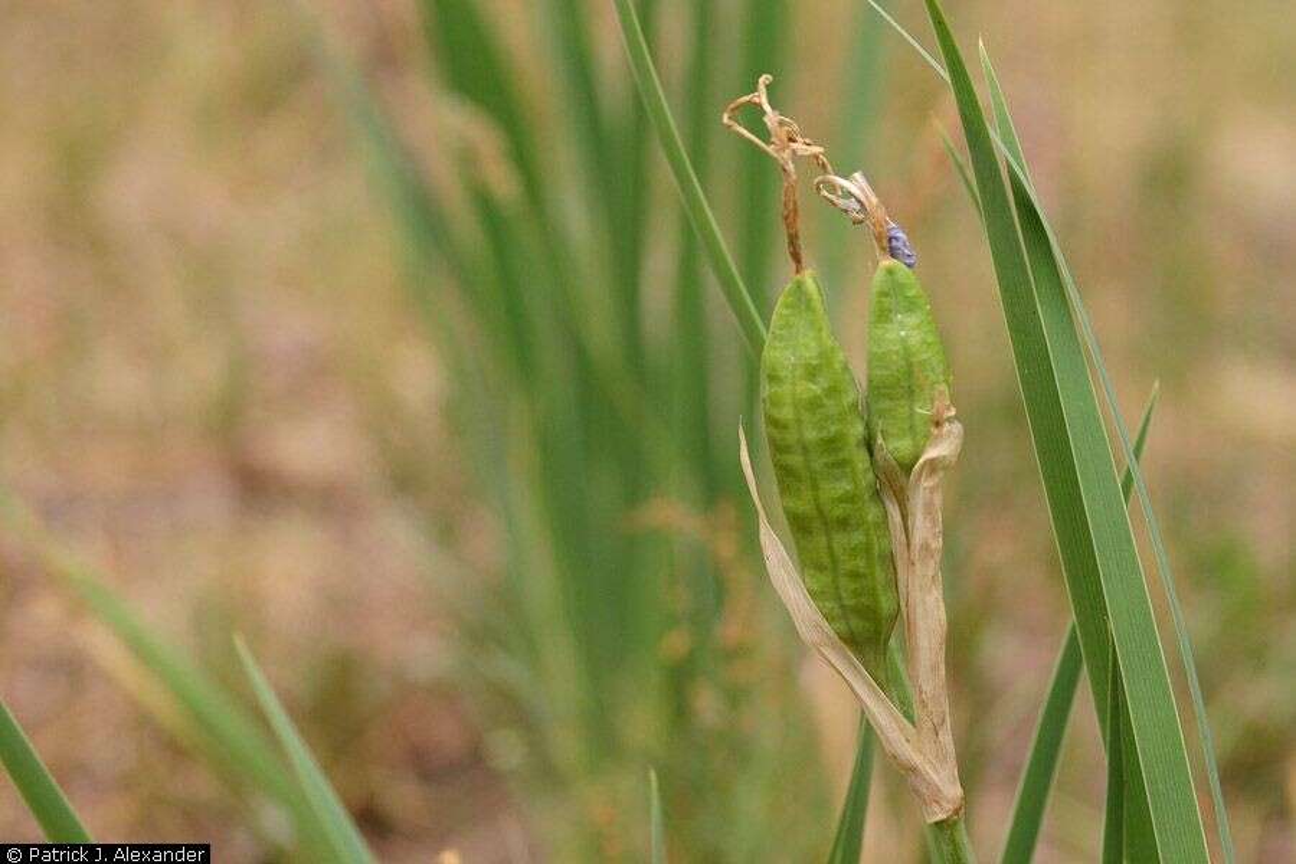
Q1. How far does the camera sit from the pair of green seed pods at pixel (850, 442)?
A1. 25.9 centimetres.

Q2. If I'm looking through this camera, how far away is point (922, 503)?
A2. 26.4 centimetres.

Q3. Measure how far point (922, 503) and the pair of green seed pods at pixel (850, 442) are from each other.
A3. 1.2 centimetres.

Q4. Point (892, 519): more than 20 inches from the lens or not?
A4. No.

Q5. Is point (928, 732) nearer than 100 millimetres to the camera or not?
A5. No.

